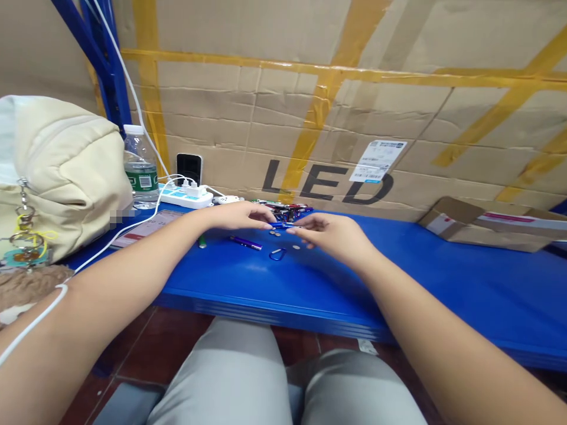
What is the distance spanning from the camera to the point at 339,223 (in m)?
0.29

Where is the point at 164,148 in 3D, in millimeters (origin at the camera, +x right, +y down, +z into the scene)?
(-310, -228, 432)

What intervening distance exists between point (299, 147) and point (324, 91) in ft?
0.46

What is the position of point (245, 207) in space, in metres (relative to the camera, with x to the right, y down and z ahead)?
(-0.064, -0.010, 0.304)

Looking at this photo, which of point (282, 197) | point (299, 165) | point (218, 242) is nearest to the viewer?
point (218, 242)

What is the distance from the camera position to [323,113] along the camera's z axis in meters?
0.44

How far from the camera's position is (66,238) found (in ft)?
0.52

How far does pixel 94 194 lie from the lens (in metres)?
0.15

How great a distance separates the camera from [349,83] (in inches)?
16.37

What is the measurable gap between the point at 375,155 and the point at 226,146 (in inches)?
14.24

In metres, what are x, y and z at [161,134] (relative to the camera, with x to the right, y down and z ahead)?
(-0.308, -0.263, 0.413)

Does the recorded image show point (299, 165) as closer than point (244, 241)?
No

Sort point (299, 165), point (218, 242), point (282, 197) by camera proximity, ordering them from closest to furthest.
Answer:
point (218, 242), point (299, 165), point (282, 197)

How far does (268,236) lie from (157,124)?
1.468ft

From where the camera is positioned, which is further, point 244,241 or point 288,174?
point 288,174

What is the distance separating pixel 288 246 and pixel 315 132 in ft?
1.15

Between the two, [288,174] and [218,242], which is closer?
[218,242]

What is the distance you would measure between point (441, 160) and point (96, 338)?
73.1cm

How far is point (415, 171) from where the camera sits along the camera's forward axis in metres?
0.56

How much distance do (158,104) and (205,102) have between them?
0.363ft

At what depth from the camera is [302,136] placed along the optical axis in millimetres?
468

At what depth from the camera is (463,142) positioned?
0.52m

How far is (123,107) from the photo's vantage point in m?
0.34
